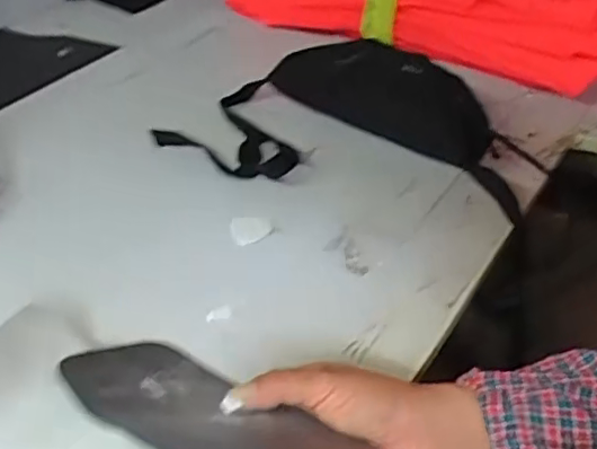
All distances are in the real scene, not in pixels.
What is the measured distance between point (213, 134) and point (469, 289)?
35.3 cm

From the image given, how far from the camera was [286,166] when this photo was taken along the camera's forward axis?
25.42 inches

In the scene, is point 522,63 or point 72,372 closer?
point 72,372

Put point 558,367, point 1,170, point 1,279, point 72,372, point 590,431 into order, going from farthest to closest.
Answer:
point 1,170 > point 1,279 > point 72,372 > point 558,367 > point 590,431

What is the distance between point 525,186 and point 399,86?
0.166 m

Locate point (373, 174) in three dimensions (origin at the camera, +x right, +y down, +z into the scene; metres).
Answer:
(0.080, -0.054, 0.672)

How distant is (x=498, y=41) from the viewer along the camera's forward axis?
28.52 inches

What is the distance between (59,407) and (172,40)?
0.646 m

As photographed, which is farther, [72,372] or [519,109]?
[519,109]

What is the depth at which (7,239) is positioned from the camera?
668mm

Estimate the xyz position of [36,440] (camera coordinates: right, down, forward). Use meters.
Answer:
(-0.182, 0.150, 0.434)

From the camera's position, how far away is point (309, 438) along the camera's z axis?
0.352 metres

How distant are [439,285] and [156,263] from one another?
34.3 cm

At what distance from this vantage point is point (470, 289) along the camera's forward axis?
0.544m

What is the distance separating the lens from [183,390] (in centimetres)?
43.9

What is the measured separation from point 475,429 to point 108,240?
489mm

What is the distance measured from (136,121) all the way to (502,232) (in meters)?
0.417

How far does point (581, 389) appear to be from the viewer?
1.209ft

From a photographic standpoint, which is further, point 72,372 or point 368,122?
point 368,122

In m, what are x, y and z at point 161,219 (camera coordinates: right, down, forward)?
(-0.157, -0.006, 0.718)

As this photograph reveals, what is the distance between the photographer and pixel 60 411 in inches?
16.99

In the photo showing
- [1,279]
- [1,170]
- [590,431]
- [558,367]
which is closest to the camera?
[590,431]

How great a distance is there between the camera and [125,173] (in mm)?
711
